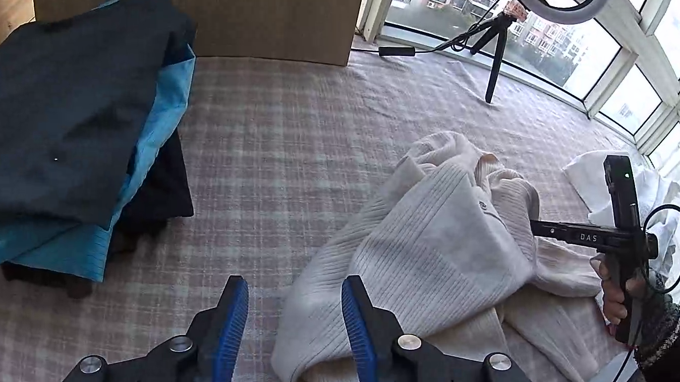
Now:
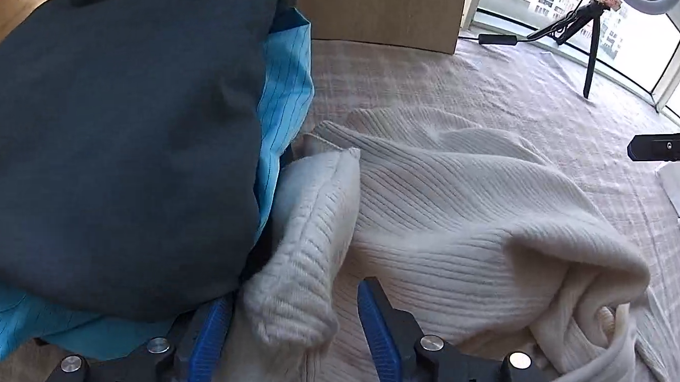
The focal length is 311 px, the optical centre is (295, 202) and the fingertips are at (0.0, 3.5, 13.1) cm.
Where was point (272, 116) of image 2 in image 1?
[152, 123]
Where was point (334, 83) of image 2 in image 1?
[230, 94]
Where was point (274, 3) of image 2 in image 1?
[163, 48]
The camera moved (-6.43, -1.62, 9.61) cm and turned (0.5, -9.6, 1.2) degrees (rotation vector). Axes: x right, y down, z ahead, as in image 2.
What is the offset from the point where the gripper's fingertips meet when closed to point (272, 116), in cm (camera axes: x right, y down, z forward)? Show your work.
Same point in image 1: (152, 123)
Lens distortion: too large to triangulate
Depth ≈ 14.9 cm
Right of the camera = (x - centre x) * depth / focal length = (272 - 295) * 14.9 / 311 = -1.1 cm
Down from the camera = (y - centre y) * depth / focal length = (116 - 202) * 14.9 / 311 = -4.1 cm
From the fingertips = (right, down, depth) - fingertips = (-1.1, -4.1, 14.9) - (0.0, 3.5, 13.1) = (-1.1, -7.6, 1.8) cm
Would closing now pinch that exact spot? no
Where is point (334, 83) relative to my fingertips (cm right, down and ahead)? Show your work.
Same point in image 1: (230, 94)
Lens distortion: too large to triangulate
Depth ≈ 31.0 cm
Right of the camera ≈ 4.1 cm
Down from the camera ≈ -12.5 cm
From the fingertips = (right, down, depth) - fingertips = (4.1, -12.5, 31.0) - (0.0, 3.5, 13.1) = (4.1, -16.0, 17.9) cm
Would closing now pinch that exact spot? no
